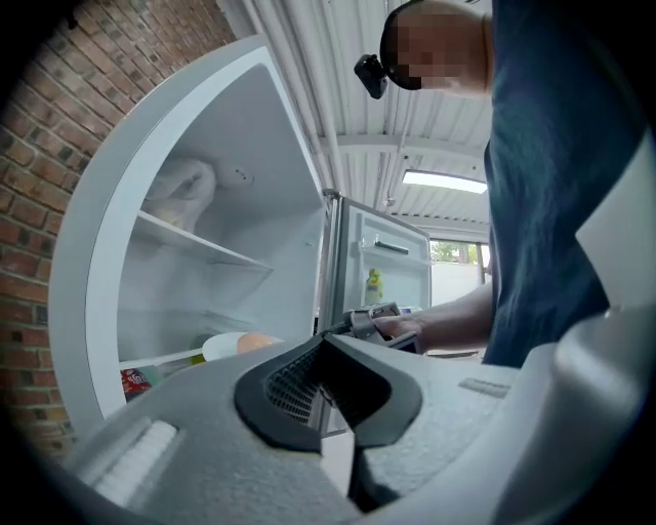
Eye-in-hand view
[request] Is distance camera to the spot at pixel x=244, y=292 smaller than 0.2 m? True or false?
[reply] False.
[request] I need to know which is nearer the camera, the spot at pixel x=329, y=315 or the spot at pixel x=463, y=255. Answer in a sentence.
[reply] In this photo, of the spot at pixel x=329, y=315 and the spot at pixel x=463, y=255, the one closer to the camera is the spot at pixel x=329, y=315.
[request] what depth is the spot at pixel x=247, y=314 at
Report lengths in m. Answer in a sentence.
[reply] The camera sees the spot at pixel x=247, y=314 at a depth of 0.460 m.
